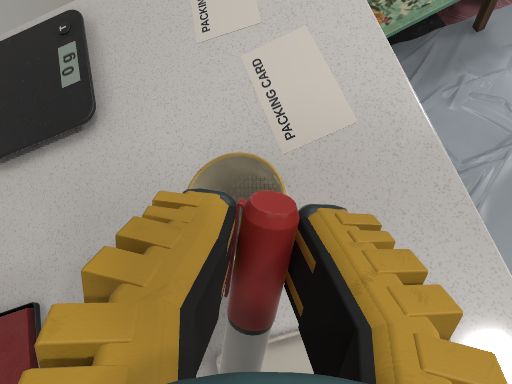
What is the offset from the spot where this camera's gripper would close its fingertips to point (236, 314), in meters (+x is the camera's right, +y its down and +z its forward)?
(-0.009, 0.021, 0.010)

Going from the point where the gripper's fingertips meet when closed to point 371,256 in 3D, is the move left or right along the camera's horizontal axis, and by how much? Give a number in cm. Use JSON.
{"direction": "right", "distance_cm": 2.8}

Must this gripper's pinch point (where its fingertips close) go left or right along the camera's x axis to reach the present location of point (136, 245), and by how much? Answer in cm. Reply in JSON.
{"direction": "left", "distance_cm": 3.1}

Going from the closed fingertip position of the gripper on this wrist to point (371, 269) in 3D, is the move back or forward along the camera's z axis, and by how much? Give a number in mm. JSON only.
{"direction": "back", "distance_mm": 25}

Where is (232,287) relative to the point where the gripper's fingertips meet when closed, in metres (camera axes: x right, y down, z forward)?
(-0.010, 0.012, 0.009)

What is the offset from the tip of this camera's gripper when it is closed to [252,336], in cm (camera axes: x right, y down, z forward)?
(-0.3, 3.0, 1.3)

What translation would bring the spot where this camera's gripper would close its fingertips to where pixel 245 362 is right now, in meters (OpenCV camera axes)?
(-0.006, 0.042, 0.020)

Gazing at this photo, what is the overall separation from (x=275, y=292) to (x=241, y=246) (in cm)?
2.0

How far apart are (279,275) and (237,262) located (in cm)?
1.4

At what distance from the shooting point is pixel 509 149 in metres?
1.16

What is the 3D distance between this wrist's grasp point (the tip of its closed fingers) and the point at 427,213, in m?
0.24

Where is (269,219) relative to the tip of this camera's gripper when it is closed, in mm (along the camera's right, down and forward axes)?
(2, -13, -9)

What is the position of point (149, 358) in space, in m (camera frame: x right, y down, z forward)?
(-0.018, 0.028, 0.062)

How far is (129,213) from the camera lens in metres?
0.38

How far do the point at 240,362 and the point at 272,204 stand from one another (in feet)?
0.21

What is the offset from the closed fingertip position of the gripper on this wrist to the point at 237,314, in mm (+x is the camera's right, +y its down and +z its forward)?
(-8, 21, 10)

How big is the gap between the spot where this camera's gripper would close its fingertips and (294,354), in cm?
21.3

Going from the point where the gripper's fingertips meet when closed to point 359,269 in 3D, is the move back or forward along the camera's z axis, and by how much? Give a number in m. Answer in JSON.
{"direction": "back", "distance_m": 0.026}

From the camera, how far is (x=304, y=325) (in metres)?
0.11

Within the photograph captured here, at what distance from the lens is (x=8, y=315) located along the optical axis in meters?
0.36
